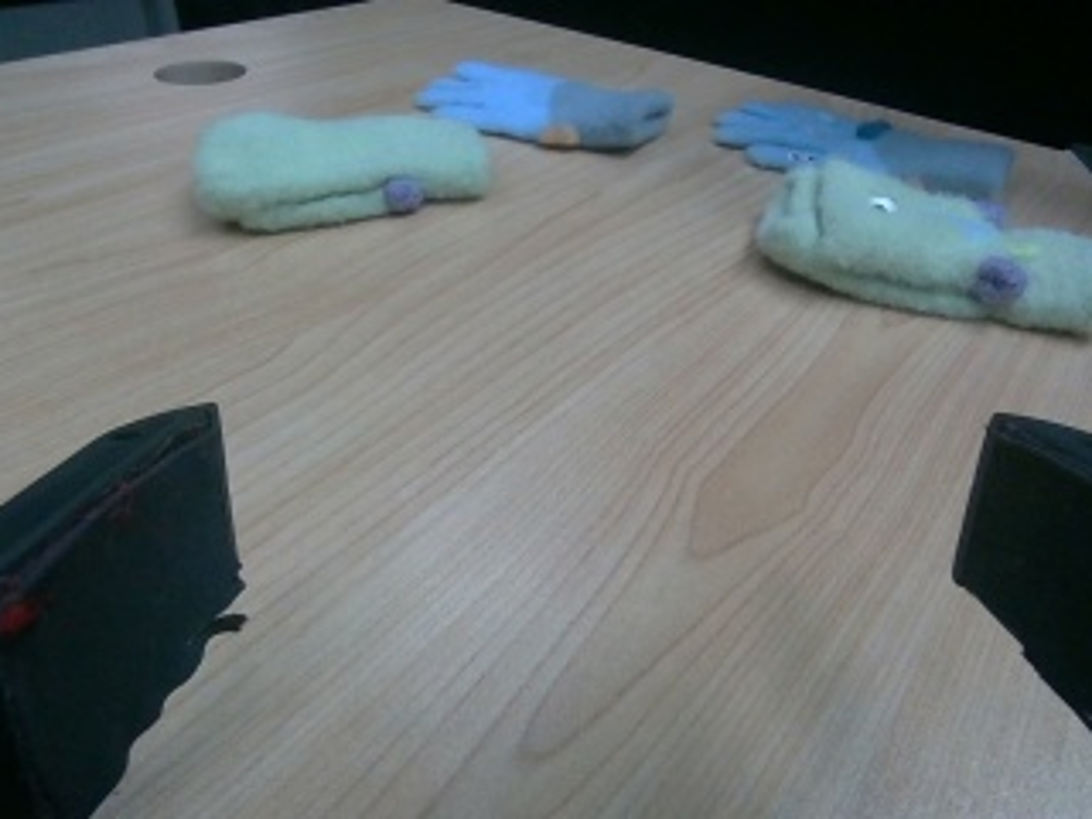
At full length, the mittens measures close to one hundred eight millimetres.
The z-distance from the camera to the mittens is two hundred seventy-three millimetres.
